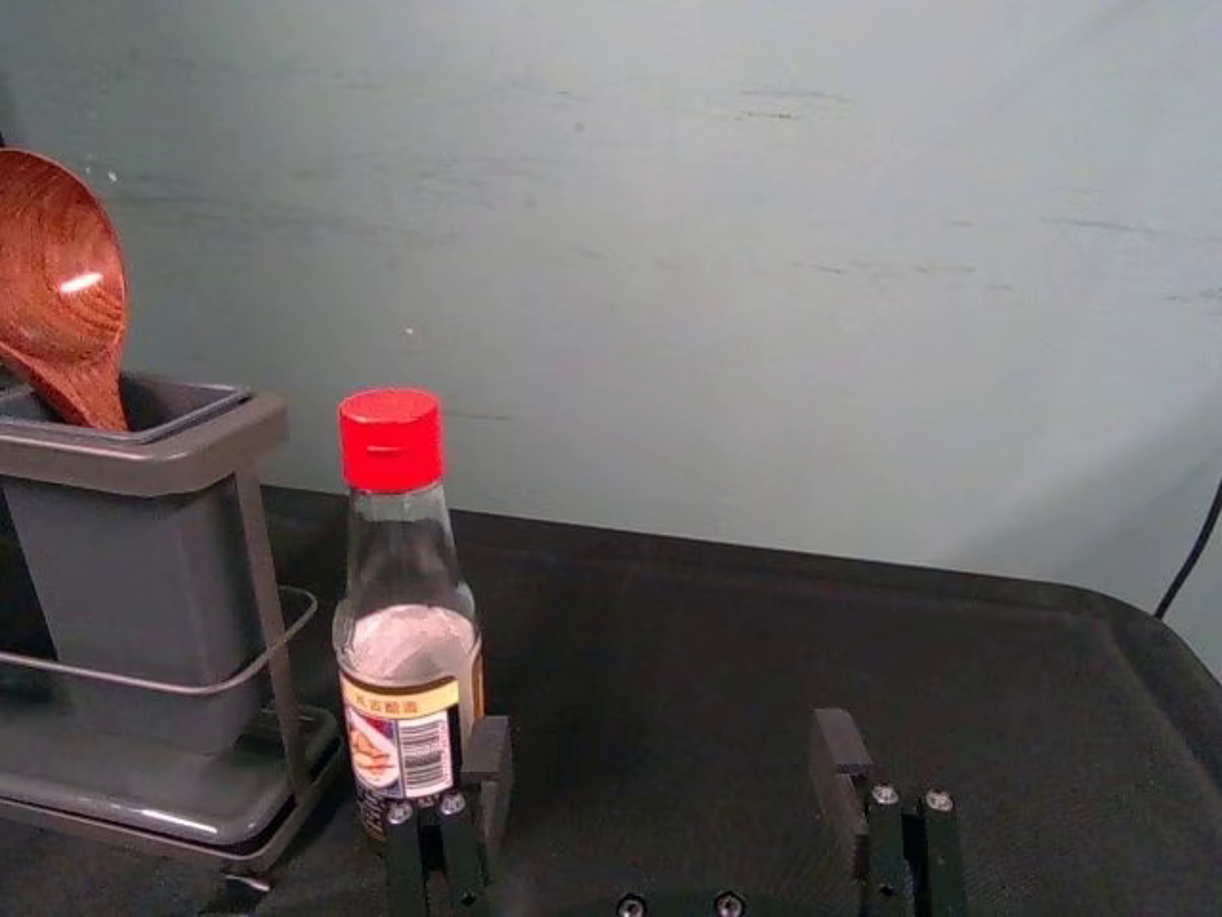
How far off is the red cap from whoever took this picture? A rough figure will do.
Approx. 21 centimetres
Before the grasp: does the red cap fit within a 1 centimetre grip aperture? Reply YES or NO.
NO
